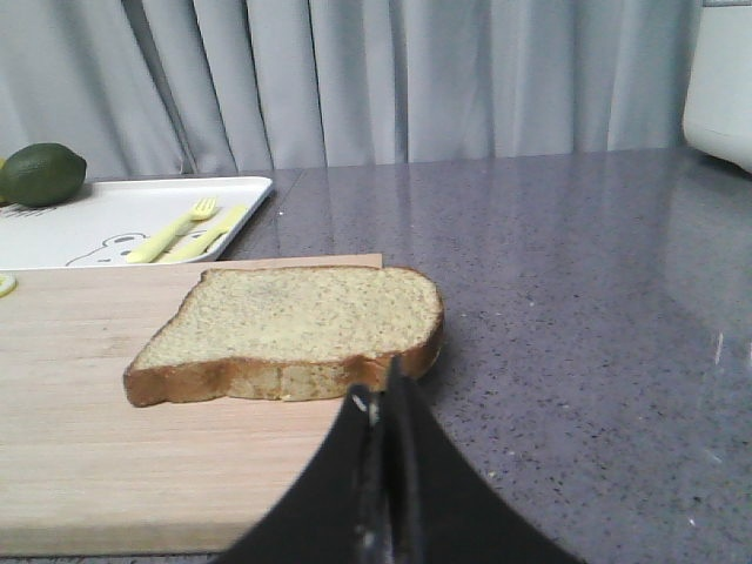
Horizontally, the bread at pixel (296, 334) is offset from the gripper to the left.
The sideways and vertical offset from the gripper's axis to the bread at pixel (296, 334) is 4.0 cm to the left and 5.6 cm down.
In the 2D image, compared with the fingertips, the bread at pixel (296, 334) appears higher.
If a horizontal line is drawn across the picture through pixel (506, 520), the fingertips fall above it.
